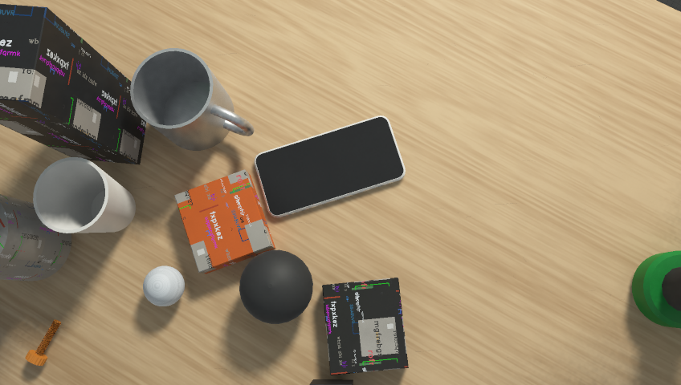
[request] Say the depth of the ball at pixel (275, 286). Measure in metres. Just the number.
[reply] 0.570
[request] Estimate the distance from the camera to the phone at pixel (329, 167). Measure in metres. Just the number.
[reply] 0.648
[request] Camera distance of the bolt at pixel (38, 354) (metres)? Just the number.
[reply] 0.630
[request] What's the z-distance of the surface at (215, 245) from the camera (metres)? Just the number.
[reply] 0.620
[request] Estimate the camera's range to the cup at pixel (81, 198). Measure in metres. Just the number.
[reply] 0.641
[request] How far away from the viewer does the surface at (182, 285) sit (metres)? Just the number.
[reply] 0.622
[request] How far does the surface at (626, 101) lie from the point of view of this shot (metres)? Just the number.
[reply] 0.651
